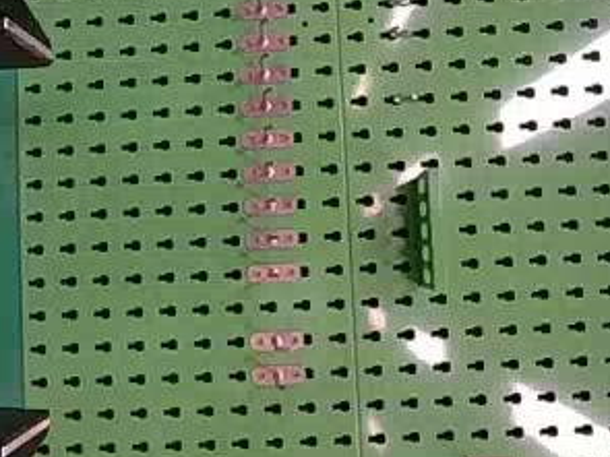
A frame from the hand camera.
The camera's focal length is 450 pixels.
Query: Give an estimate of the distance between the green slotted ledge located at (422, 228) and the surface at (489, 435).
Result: About 31.9 cm.
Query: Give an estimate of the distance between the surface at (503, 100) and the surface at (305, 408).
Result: About 54.8 cm.
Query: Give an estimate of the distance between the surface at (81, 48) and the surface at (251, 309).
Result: About 47.7 cm.
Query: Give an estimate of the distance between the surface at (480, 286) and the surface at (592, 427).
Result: About 26.0 cm.
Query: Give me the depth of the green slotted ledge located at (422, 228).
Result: Maybe 62.9 cm.
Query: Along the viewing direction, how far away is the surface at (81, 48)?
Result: About 66.5 cm from the camera.
